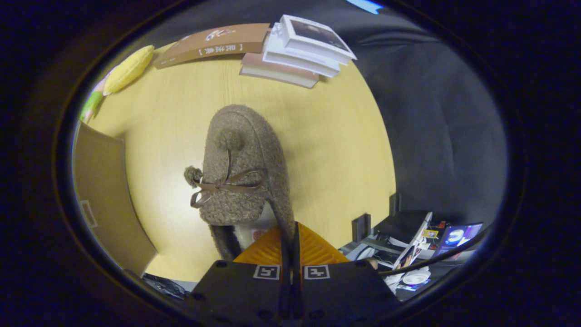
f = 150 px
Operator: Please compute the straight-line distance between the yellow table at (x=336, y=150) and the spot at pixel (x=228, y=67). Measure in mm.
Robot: Straight line: 325 millimetres.
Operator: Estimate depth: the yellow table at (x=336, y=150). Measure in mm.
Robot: Looks like 306 millimetres.
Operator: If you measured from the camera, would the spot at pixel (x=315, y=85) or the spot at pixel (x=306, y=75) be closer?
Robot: It's the spot at pixel (x=306, y=75).
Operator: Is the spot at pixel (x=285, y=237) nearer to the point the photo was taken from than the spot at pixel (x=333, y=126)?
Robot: yes
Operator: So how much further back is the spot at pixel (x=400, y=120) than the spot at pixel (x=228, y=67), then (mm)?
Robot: By about 457 millimetres.
